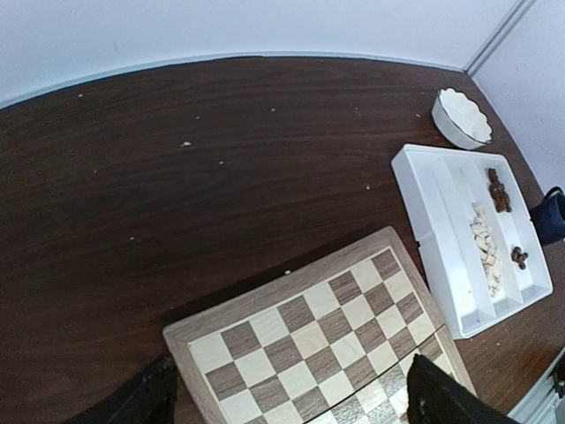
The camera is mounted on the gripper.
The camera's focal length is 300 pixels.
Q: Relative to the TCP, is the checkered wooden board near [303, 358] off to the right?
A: yes
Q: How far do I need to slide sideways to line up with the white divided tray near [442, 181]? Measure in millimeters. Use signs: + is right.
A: 236
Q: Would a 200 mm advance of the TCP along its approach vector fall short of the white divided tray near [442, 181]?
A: yes
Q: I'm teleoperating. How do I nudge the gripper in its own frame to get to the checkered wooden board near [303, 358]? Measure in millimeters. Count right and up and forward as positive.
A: 10, -148, 127
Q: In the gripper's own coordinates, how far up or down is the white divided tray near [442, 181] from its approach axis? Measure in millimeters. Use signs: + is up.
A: -33
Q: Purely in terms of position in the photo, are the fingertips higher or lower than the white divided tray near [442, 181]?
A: lower
